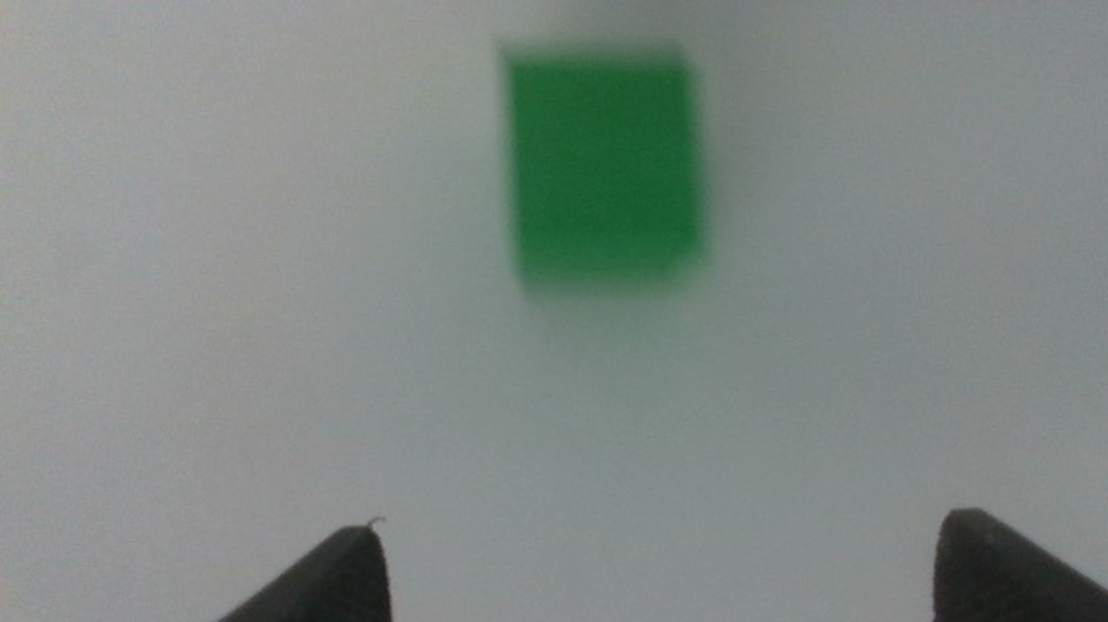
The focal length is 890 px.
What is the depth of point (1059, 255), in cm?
28.9
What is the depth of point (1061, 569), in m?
0.097
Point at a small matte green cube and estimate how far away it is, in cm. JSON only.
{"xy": [599, 107], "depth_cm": 23.0}
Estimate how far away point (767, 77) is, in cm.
28.5
